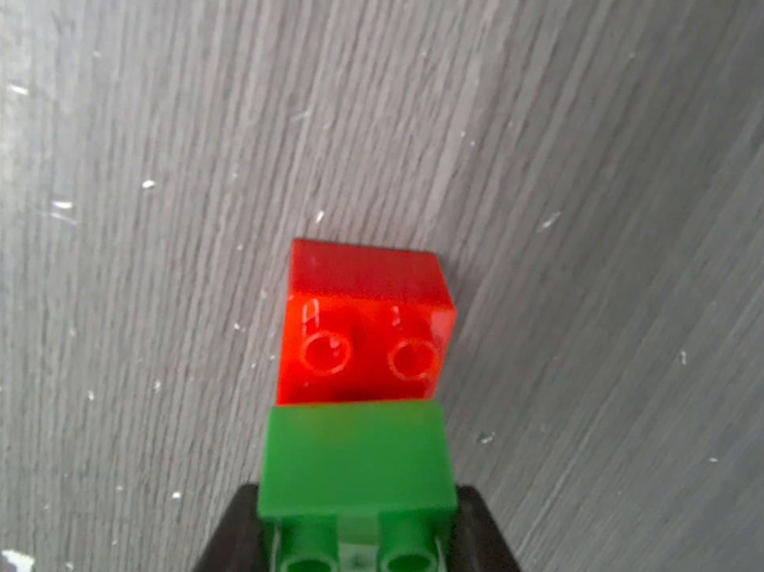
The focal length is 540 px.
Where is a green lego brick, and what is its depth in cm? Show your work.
Location: (359, 492)
Endpoints: (262, 517), (455, 509)
Size in pixels = √((455 - 262)² + (517 - 509)²) = 193 px
Real size ≈ 3.0 cm
Distance from the camera = focal length · real size / size in pixels = 540 · 3.0 / 193 = 8.4 cm
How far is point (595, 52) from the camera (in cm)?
10.1
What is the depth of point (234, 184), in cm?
10.6
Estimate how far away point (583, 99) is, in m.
0.10
